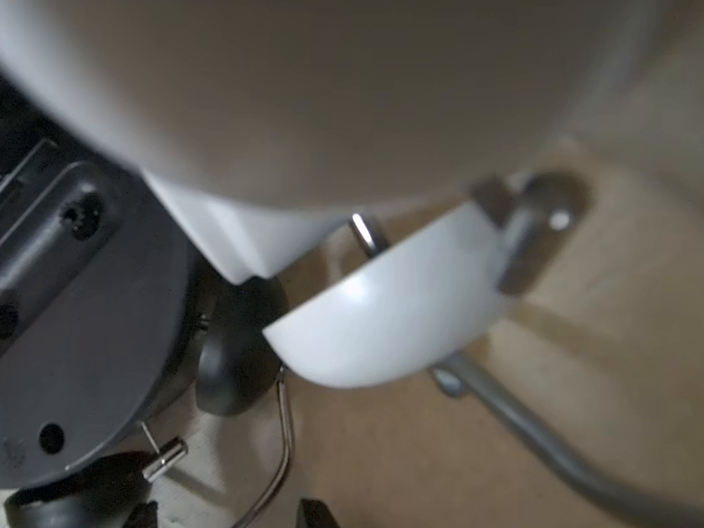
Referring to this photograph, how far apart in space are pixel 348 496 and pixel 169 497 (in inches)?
2.15

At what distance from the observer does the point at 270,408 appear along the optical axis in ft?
0.425

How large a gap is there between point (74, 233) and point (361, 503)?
105 millimetres

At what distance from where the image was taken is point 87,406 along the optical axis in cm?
8.4

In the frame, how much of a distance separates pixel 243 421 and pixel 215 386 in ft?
0.120

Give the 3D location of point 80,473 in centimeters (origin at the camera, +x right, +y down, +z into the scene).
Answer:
(-6.4, 4.7, 9.0)

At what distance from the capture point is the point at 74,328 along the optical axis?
8.7 cm

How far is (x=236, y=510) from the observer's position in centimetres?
12.5

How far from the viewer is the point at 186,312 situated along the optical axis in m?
0.088

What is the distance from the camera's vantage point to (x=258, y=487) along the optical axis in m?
0.127

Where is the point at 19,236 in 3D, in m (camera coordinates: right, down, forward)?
(-0.080, -0.006, 0.088)

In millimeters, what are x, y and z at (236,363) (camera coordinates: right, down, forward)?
(-27, 22, 98)

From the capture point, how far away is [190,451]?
0.413 feet

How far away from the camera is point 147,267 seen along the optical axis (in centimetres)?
8.8

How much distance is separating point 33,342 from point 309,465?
8.4 centimetres

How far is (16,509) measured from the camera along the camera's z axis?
8.4cm

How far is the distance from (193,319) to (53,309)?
34mm

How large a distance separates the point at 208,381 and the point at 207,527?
57 mm
